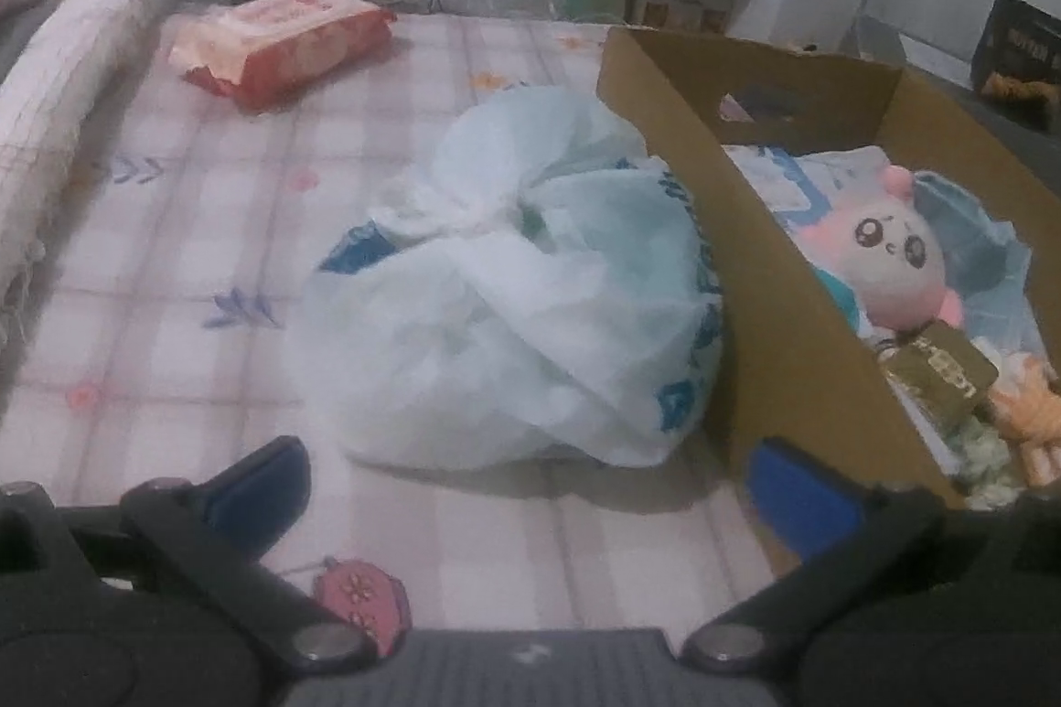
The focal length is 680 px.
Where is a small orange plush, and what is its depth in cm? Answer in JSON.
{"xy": [1046, 419], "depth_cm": 31.5}
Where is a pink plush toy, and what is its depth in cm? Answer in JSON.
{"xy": [900, 245], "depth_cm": 37.3}
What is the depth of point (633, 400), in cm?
26.2
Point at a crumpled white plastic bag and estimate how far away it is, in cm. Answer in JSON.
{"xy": [524, 300], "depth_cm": 26.5}
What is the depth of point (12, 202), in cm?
31.8
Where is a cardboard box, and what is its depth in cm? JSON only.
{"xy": [761, 245], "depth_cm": 29.0}
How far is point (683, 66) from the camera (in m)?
0.473
